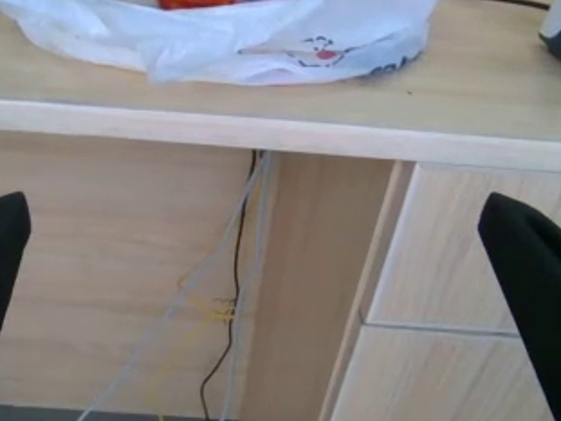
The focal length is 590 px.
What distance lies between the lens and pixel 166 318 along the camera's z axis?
1.026 metres

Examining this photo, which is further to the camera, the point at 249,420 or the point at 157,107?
the point at 249,420

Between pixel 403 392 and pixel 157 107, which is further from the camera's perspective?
pixel 403 392

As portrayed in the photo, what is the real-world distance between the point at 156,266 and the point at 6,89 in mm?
659

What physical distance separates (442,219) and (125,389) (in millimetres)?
934

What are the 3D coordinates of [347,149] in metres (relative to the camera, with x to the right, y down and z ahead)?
(0.037, -0.035, 0.347)

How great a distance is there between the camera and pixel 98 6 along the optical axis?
284mm

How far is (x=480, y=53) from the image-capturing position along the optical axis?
0.440 metres

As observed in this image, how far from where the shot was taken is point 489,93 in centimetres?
39.0

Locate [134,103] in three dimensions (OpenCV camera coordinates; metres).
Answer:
(-0.084, -0.061, 0.331)

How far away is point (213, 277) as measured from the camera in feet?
3.177

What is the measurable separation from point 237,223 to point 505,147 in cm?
59.1

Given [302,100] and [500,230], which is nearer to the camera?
[500,230]

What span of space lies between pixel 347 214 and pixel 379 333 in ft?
0.312

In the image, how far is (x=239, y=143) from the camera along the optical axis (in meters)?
0.341

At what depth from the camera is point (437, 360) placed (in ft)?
1.511

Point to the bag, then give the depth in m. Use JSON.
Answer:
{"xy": [235, 33], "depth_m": 0.293}

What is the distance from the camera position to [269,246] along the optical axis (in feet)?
2.888
